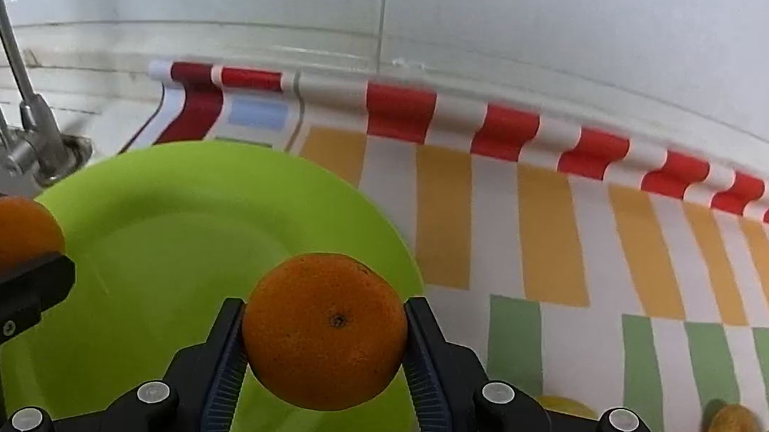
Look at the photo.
What depth would a depth sensor at the camera report for the lime-green plate? [cm] No need to be exact. Just the number.
Answer:
22
Measure the width of the brownish fruit at pixel (324, 323) from the image. [cm] No need to be exact. Just the number.
Answer:
4
I want to know how far the brownish fruit at pixel (324, 323) is from the camera. [cm] No need to be exact. Just the number.
Answer:
9
